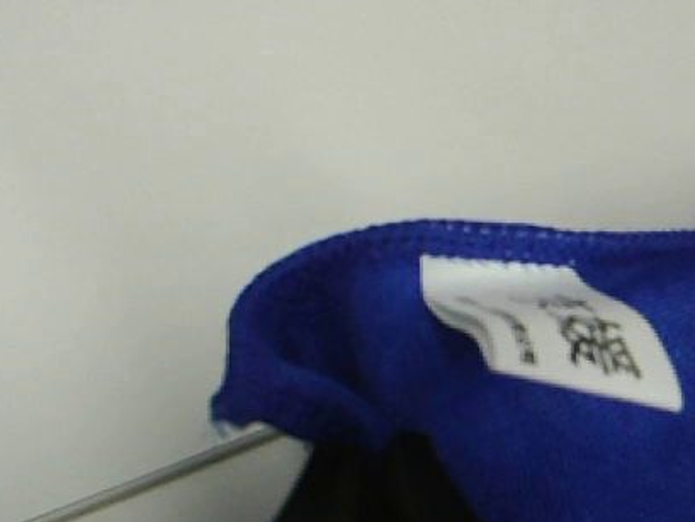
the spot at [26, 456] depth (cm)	20.4
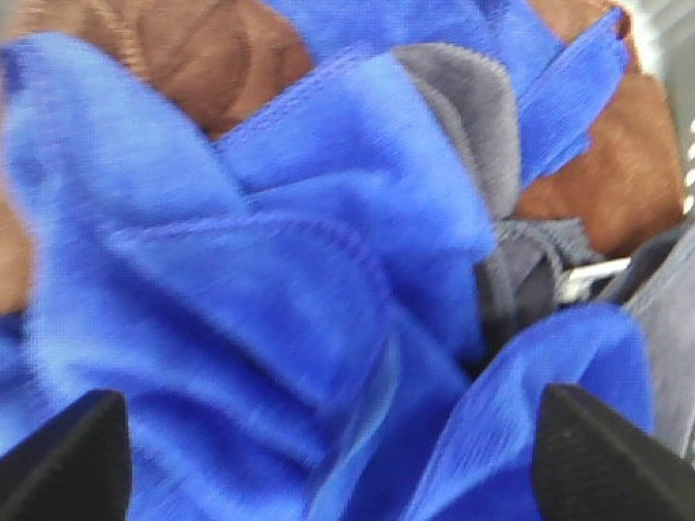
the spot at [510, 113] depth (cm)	24.5
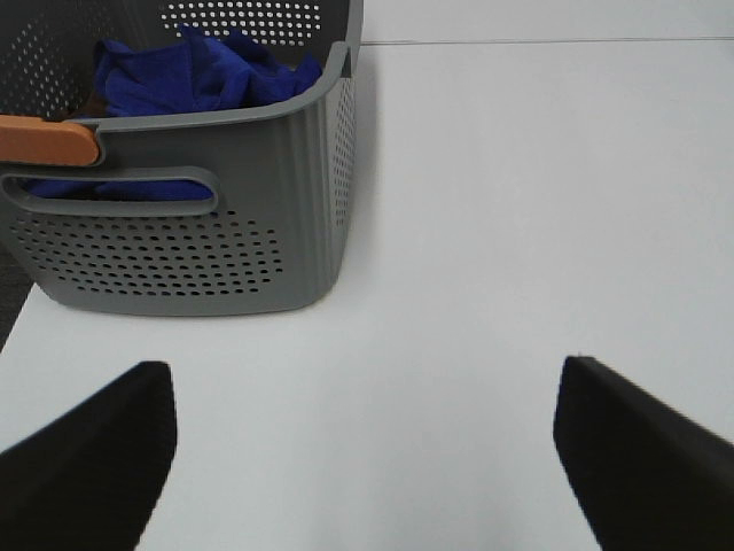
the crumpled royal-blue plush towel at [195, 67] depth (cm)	44.1
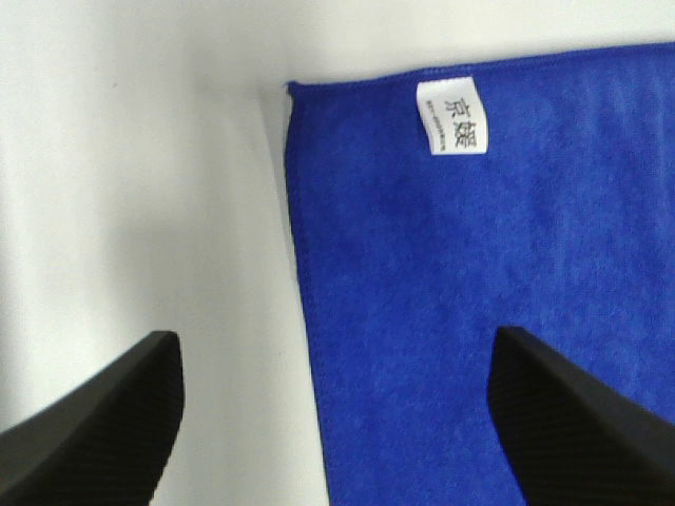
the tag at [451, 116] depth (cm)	21.3
